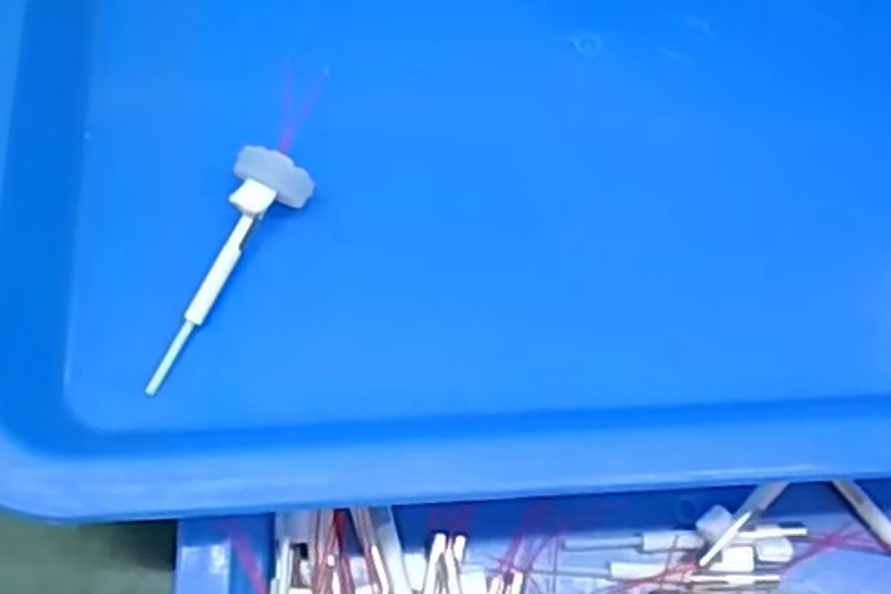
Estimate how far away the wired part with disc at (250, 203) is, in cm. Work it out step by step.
Edges: (254, 145), (153, 395)
True span ≈ 6.8 cm
Span in pixels = √((254 − 153)² + (395 − 145)²) = 270 px
Focal length ≈ 1040 px
Depth = focal length × true span / span in pixels = 1040 × 6.8 / 270 = 26.2 cm
